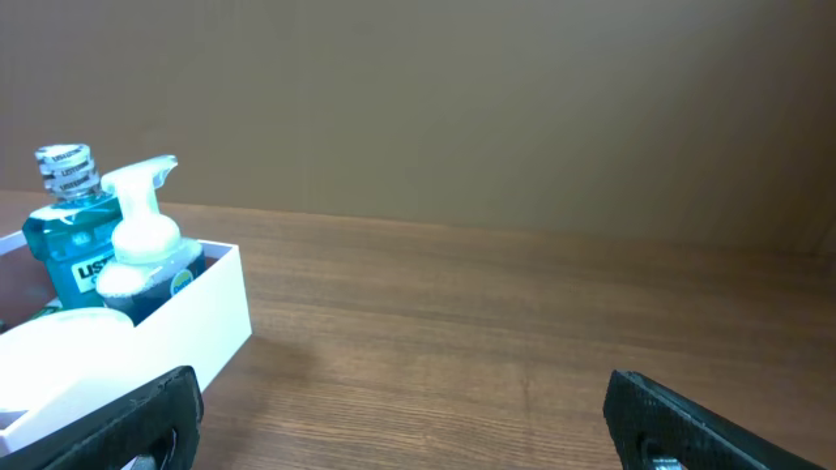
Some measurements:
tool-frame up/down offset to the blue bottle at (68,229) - 4.7 centimeters down
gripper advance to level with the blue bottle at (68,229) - 19.3 centimeters
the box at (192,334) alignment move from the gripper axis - 16.1 centimeters left and 12.2 centimeters down
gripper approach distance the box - 17.4 centimeters
